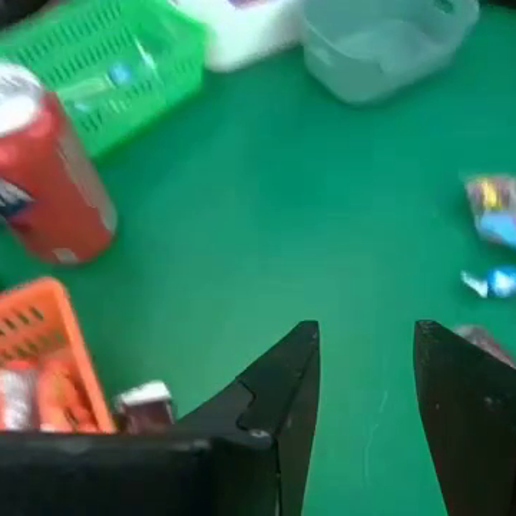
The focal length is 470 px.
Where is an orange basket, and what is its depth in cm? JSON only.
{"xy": [22, 327], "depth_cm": 26.4}
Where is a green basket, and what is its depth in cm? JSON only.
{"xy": [111, 50], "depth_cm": 42.9}
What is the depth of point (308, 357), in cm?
8.4
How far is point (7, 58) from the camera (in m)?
0.37
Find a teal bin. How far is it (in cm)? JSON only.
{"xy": [379, 42], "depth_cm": 46.5}
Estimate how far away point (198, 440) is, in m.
0.04
